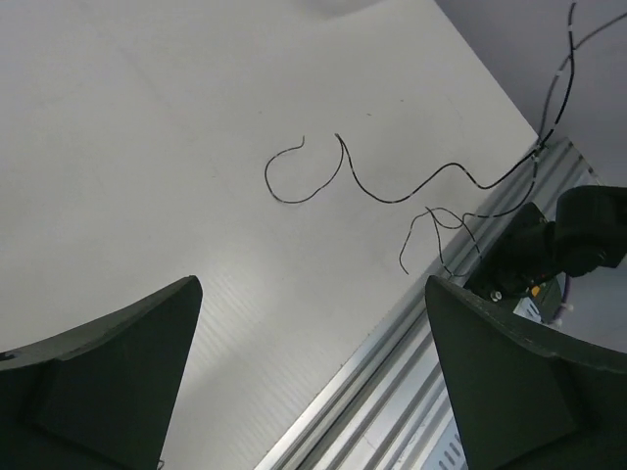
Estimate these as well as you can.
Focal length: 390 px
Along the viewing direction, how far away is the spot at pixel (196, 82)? 39.6 centimeters
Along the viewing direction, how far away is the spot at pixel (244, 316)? 35.0 centimeters
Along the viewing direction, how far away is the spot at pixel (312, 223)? 40.3 centimeters
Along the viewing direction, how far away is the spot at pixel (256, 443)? 32.5 centimeters
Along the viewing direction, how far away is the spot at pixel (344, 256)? 40.8 centimeters
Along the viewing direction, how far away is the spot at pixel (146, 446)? 10.5 centimeters
